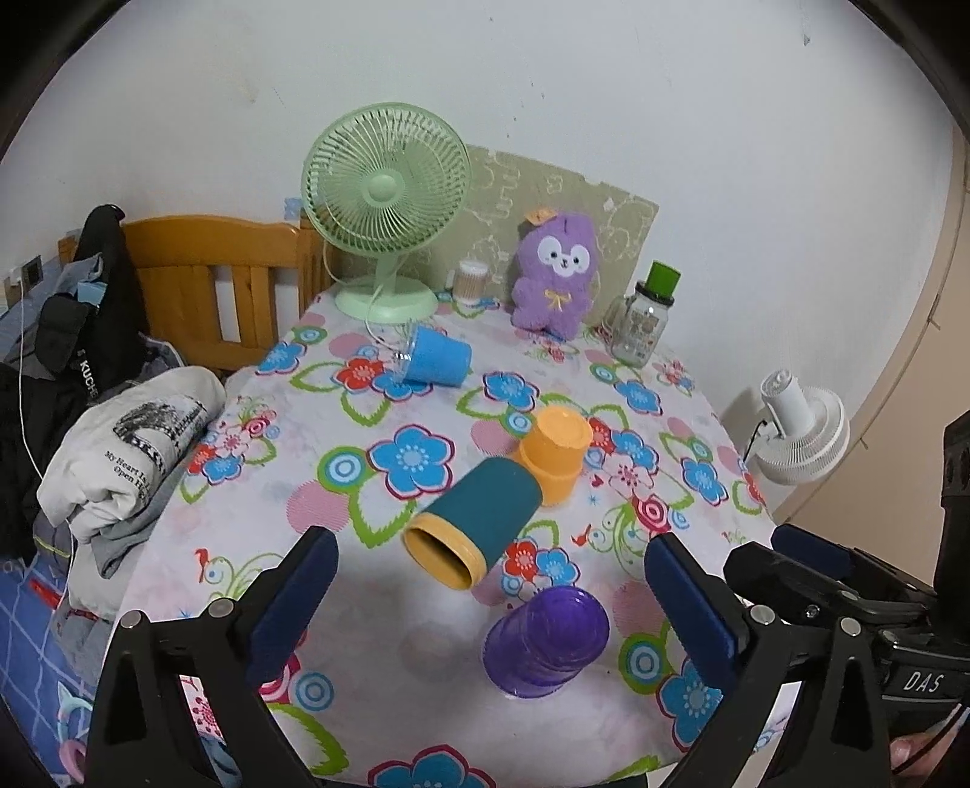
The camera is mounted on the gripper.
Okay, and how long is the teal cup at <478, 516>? Approximately 12 cm.
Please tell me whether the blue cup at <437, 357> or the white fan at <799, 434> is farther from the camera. The white fan.
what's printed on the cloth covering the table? it has colorful flowers, green leaves and circles on a white background.
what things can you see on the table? a fan, stuffed toy, glass jar, several cups and a small container of thin sticks
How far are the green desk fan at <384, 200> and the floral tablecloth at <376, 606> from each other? Approximately 43 cm.
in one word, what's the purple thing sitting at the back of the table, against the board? plushie
